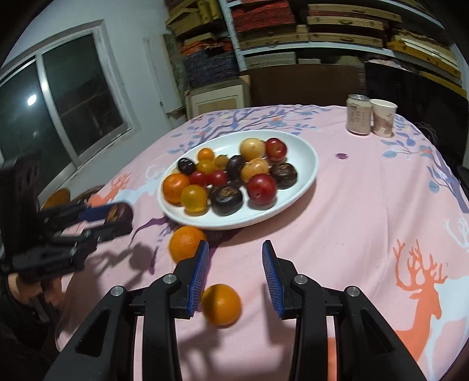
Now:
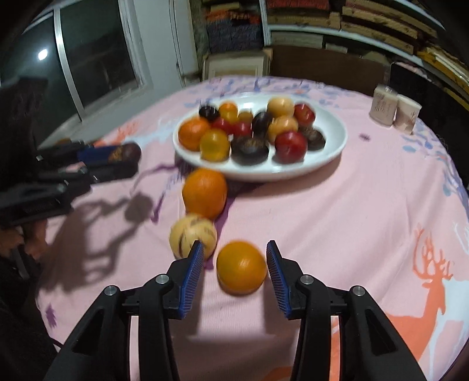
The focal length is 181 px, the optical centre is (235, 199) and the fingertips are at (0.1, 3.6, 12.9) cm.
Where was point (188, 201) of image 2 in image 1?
[174, 256]
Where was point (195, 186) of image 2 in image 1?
[178, 243]
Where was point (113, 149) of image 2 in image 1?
[109, 208]
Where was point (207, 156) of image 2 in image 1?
[188, 210]
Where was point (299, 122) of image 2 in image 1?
[271, 159]
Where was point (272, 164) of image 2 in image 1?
[248, 208]
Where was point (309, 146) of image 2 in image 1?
[280, 184]
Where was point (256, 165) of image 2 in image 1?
[232, 212]
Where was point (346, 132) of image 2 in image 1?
[317, 158]
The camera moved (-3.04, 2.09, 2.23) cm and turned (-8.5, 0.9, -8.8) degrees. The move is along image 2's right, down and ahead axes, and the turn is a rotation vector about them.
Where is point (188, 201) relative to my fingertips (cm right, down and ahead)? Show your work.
Match in image 1: (174, 256)
Lens distortion: too large to triangulate
Estimated depth ≈ 15.5 cm
Right of the camera = (x − centre x) × depth / focal length = (188 − 235) × 15.5 / 181 = -4.0 cm
Down from the camera = (y − centre y) × depth / focal length = (201 − 199) × 15.5 / 181 = 0.2 cm
Offset = (right, down, depth) − fingertips = (-4.0, 0.2, 15.5) − (0.1, 3.6, 12.9) = (-4.1, -3.4, 2.6) cm
Would the fingertips close on that exact spot? no
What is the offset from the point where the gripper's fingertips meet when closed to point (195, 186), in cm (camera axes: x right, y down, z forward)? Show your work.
Match in image 1: (178, 243)
Lens distortion: too large to triangulate
Estimated depth ≈ 15.4 cm
Right of the camera = (x − centre x) × depth / focal length = (195 − 235) × 15.4 / 181 = -3.4 cm
Down from the camera = (y − centre y) × depth / focal length = (186 − 199) × 15.4 / 181 = -1.1 cm
Offset = (right, down, depth) − fingertips = (-3.4, -1.1, 15.4) − (0.1, 3.6, 12.9) = (-3.5, -4.7, 2.5) cm
Would the fingertips close on that exact spot? no
